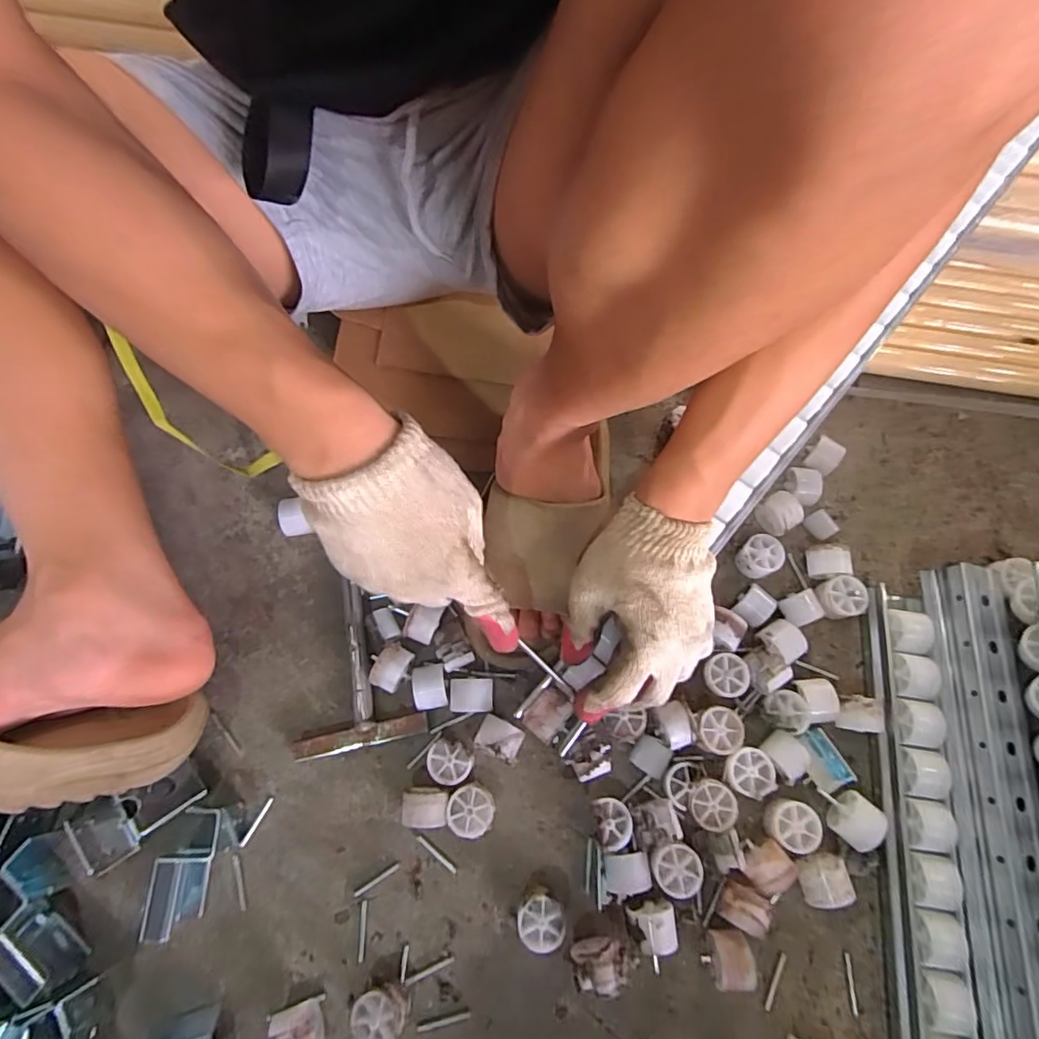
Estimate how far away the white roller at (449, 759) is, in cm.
43.7
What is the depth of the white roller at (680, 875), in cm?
41.7
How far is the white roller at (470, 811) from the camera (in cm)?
42.9
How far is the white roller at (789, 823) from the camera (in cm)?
43.0
